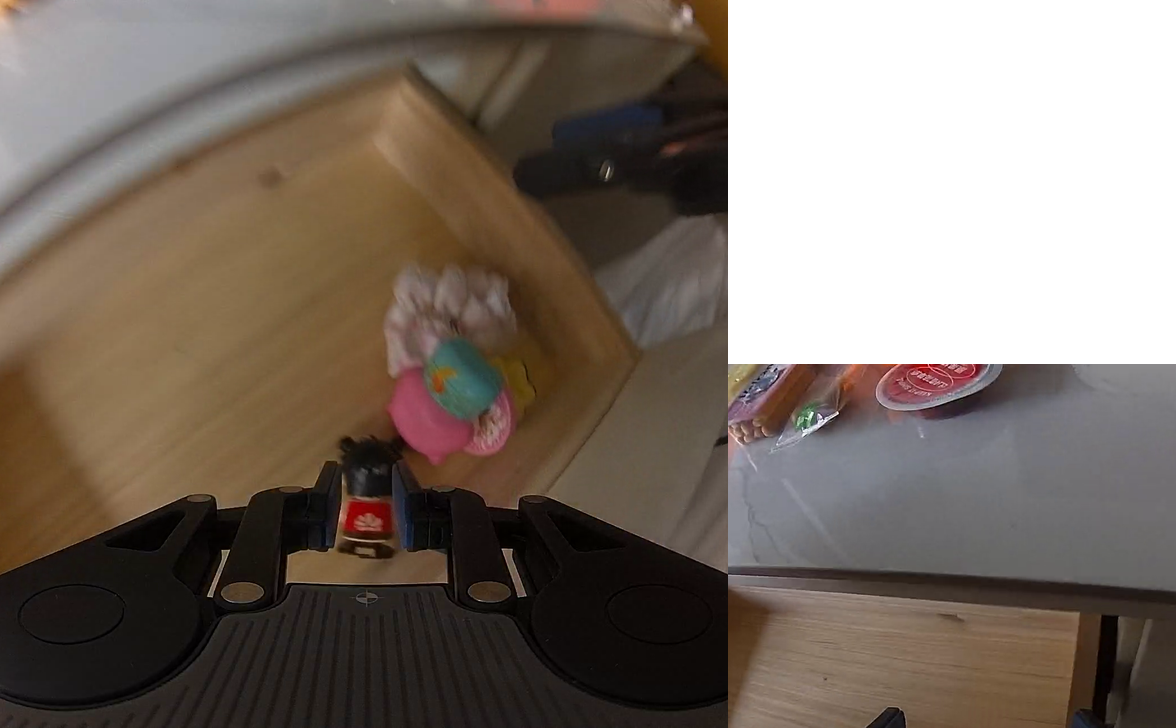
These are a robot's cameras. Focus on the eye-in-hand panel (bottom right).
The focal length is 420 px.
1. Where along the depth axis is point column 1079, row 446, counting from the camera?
150 mm.
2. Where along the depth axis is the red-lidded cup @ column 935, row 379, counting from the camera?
187 mm.
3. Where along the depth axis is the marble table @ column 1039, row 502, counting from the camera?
139 mm.
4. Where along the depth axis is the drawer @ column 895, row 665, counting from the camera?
283 mm.
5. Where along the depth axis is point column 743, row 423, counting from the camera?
218 mm.
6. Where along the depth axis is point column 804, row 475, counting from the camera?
184 mm.
